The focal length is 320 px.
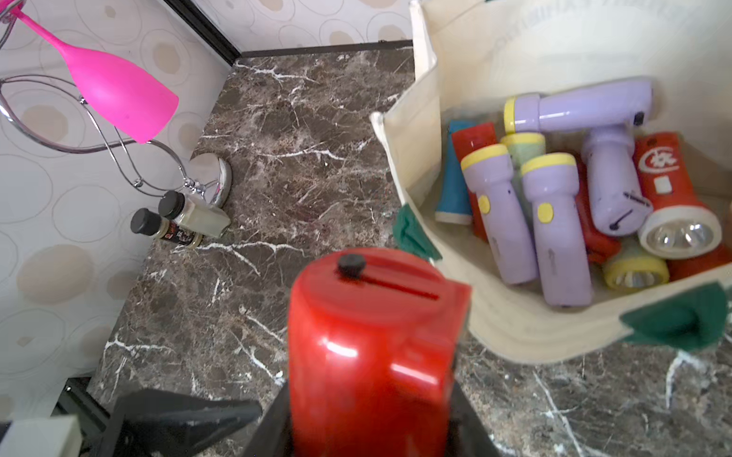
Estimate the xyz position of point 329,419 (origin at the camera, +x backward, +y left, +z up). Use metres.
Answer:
(-0.068, 0.008, -0.037)

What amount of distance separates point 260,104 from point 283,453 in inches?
26.27

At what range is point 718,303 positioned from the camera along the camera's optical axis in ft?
0.425

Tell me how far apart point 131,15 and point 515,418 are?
86.6cm

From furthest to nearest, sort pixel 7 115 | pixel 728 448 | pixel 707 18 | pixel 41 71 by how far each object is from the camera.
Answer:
pixel 41 71, pixel 7 115, pixel 728 448, pixel 707 18

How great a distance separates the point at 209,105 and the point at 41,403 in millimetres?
639

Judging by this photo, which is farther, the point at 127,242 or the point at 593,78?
the point at 127,242

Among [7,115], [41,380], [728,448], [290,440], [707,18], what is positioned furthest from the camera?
[41,380]

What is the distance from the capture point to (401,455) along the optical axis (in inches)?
2.66

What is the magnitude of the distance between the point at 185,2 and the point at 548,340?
0.833 m

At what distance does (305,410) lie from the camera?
0.071 meters

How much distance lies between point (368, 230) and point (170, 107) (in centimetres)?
31.4

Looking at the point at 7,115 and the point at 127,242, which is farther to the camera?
the point at 127,242

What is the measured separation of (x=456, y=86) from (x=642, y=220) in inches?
7.93

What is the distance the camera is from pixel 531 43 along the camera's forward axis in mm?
283

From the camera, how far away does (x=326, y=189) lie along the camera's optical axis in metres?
0.511

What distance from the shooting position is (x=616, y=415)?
30.1 centimetres

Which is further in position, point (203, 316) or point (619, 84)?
point (203, 316)

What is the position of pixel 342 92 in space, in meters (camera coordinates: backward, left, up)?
(-0.558, 0.042, 0.229)

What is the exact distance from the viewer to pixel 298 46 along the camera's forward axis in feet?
2.215

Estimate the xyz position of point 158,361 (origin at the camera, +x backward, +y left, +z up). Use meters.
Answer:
(-0.553, 0.354, -0.210)

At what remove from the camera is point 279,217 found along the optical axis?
0.534 metres

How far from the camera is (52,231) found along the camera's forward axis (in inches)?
22.11
